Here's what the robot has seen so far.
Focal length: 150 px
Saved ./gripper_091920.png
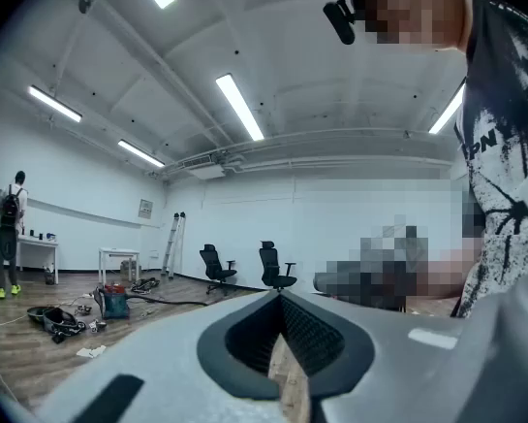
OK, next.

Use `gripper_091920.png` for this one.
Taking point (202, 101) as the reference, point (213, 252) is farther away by 3.8 ft.
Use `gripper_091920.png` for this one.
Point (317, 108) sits 8.3 ft from the camera.
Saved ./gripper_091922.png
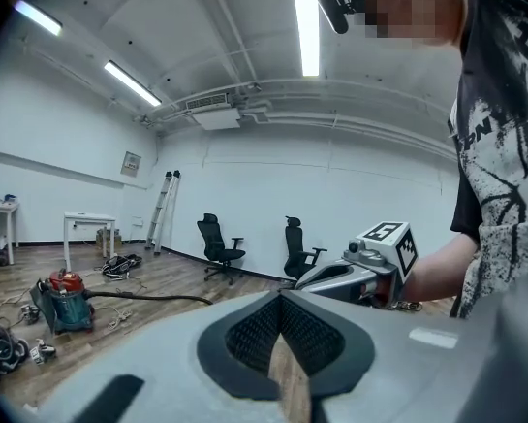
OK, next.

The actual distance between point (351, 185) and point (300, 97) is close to 5.7 ft.
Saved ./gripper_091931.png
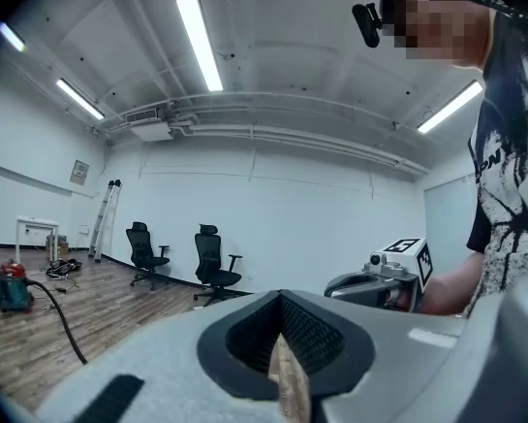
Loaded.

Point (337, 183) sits 8.8 ft from the camera.
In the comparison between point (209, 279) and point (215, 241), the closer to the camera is point (209, 279).
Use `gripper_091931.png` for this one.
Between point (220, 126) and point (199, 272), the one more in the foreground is point (199, 272).
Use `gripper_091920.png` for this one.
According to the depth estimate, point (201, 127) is 9.0 ft from the camera.
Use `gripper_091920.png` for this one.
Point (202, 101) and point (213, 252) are 10.7 ft apart.
